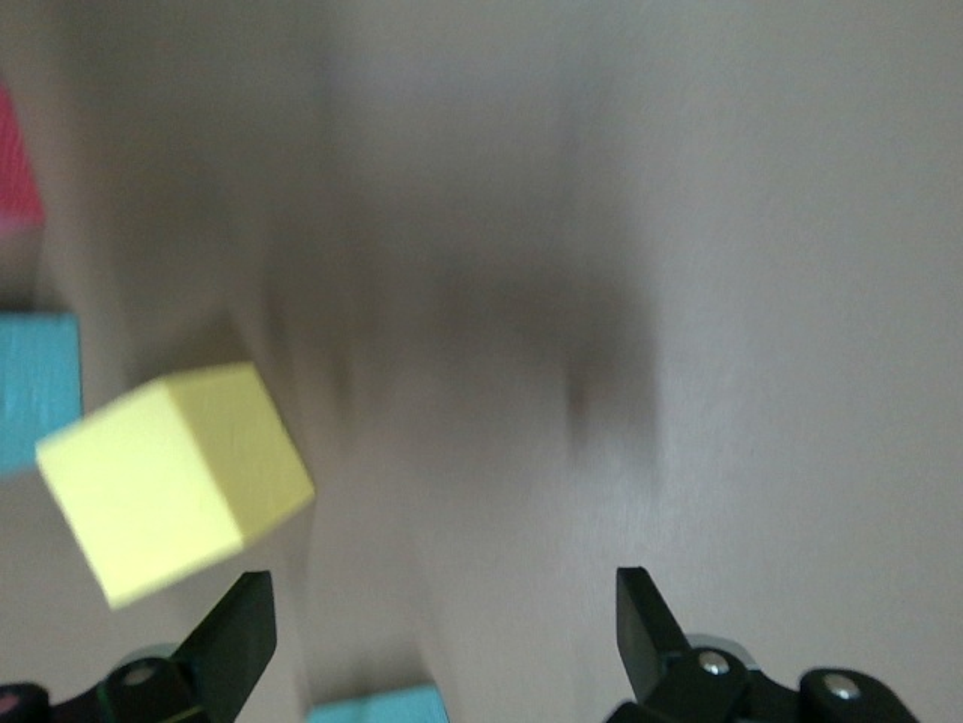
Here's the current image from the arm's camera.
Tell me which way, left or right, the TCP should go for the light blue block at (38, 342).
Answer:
left
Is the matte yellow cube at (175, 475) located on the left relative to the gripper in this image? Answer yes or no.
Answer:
yes
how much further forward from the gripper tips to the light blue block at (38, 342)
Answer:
around 88 mm
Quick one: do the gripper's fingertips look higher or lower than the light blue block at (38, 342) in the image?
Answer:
lower
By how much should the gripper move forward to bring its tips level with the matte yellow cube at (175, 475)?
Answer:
around 38 mm
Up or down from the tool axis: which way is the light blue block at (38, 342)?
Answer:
up
